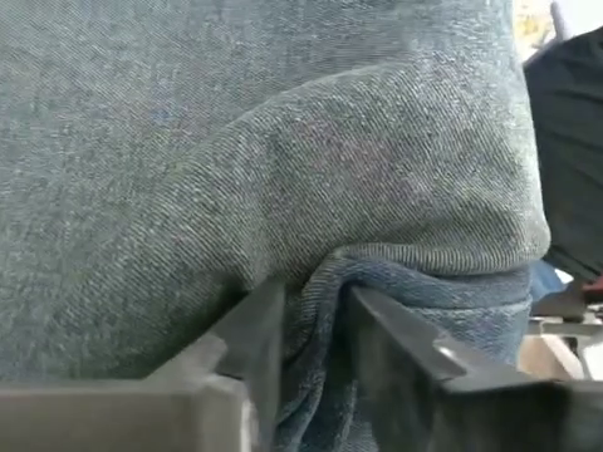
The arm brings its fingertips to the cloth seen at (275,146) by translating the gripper 1.0 centimeters to the left, 4.0 centimeters up and 0.7 centimeters forward.
